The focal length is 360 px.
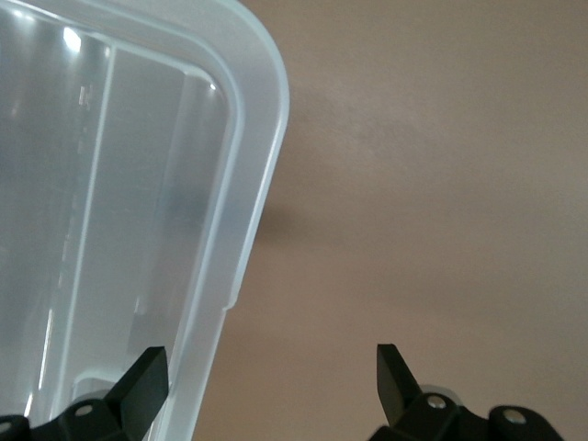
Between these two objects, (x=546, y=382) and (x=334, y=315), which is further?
(x=546, y=382)

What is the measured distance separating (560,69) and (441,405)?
0.32 metres

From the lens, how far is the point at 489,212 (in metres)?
0.33

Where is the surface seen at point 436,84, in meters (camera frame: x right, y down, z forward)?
(0.117, -0.114, 0.293)

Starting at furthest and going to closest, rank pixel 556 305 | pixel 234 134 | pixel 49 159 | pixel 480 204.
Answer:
pixel 556 305 → pixel 480 204 → pixel 49 159 → pixel 234 134

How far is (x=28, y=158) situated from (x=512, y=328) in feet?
1.54

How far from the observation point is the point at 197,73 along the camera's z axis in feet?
0.82

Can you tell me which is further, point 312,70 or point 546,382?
point 546,382

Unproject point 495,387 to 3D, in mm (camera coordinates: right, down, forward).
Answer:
(218, 181, 385)

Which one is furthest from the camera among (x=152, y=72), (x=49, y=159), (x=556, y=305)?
(x=556, y=305)

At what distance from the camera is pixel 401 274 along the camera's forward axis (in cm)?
34.0

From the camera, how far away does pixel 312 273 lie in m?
0.33

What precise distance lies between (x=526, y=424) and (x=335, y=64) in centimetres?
26.5

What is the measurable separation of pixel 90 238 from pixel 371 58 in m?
0.27

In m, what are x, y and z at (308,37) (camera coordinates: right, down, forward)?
(0.009, -0.145, 0.277)

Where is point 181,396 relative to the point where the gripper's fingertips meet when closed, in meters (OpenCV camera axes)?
(-0.050, 0.033, 0.023)

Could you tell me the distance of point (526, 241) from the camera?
0.34m

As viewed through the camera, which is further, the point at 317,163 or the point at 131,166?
the point at 317,163

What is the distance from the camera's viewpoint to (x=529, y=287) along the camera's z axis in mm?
353

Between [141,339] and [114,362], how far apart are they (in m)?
0.03

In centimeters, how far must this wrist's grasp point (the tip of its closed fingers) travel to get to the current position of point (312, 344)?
20.3

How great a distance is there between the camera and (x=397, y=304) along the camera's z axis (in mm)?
349

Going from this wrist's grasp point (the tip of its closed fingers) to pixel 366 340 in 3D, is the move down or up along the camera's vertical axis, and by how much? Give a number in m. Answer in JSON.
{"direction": "down", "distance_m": 0.060}

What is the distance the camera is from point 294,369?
363mm

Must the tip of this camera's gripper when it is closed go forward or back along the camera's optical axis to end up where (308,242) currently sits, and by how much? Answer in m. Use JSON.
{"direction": "forward", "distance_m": 0.161}

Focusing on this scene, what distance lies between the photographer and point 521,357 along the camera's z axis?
0.38 metres

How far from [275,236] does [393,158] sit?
125 mm
